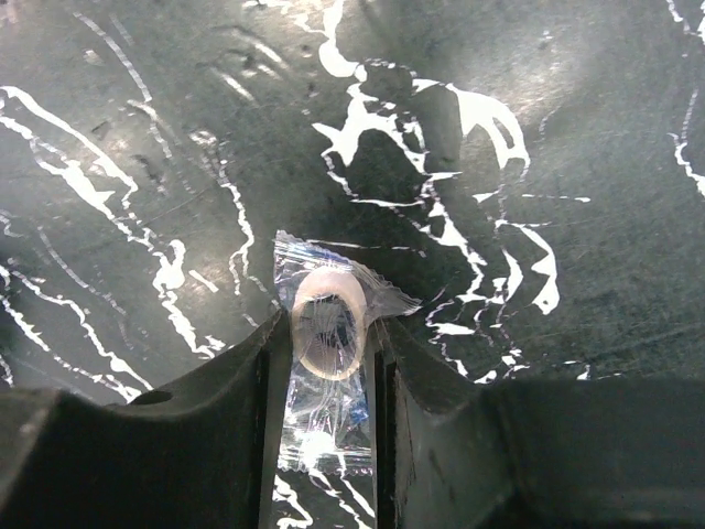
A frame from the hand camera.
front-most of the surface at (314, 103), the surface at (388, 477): the surface at (388, 477)
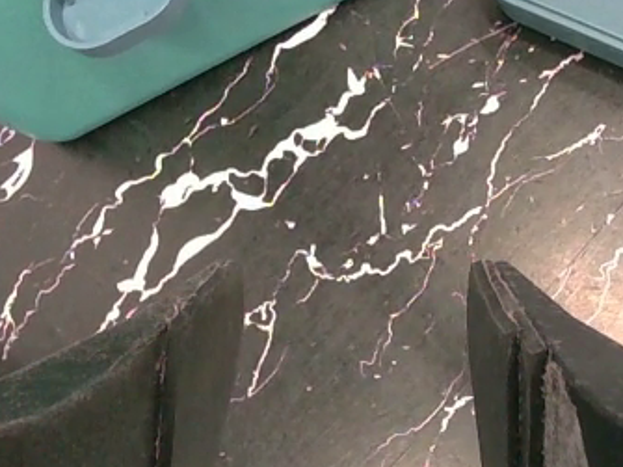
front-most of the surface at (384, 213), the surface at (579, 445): the surface at (579, 445)
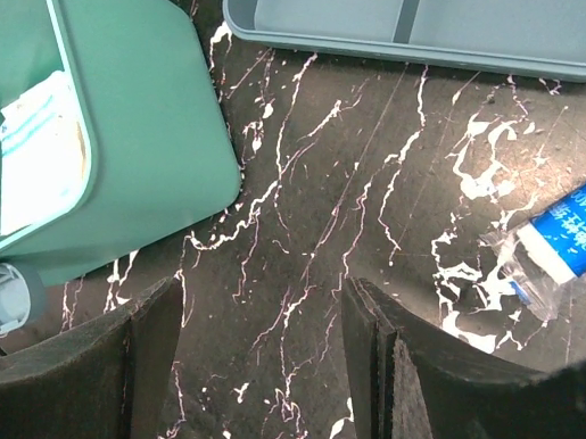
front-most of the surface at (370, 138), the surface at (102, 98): the surface at (102, 98)
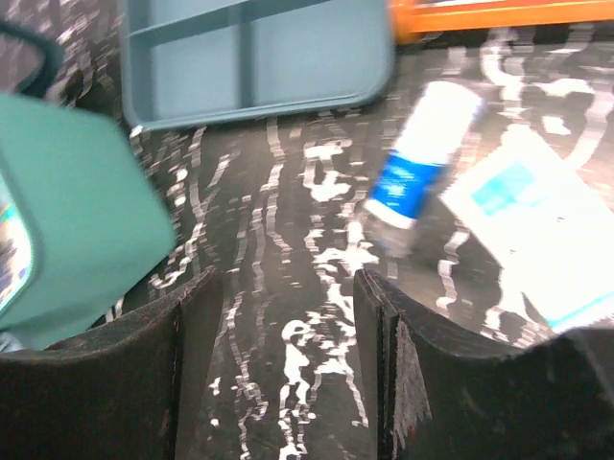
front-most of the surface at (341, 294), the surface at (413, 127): the surface at (413, 127)
